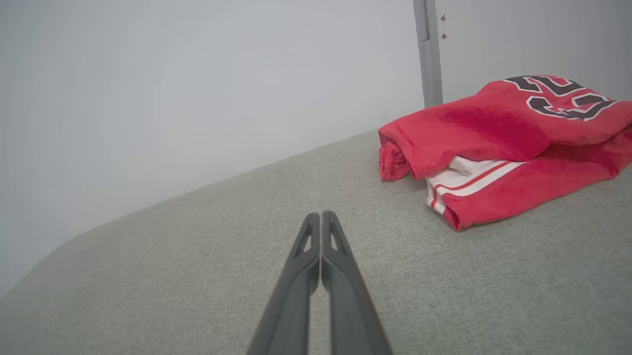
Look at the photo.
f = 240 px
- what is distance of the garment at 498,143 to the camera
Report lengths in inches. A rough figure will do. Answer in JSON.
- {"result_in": 9}
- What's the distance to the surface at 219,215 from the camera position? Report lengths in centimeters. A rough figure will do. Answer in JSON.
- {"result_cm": 36}
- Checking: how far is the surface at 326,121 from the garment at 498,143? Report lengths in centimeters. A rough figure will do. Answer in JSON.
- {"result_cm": 44}
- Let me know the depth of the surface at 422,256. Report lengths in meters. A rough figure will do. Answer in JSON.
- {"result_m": 0.20}
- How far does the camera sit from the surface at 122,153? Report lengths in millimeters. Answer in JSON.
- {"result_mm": 646}
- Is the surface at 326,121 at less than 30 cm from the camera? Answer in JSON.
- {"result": false}
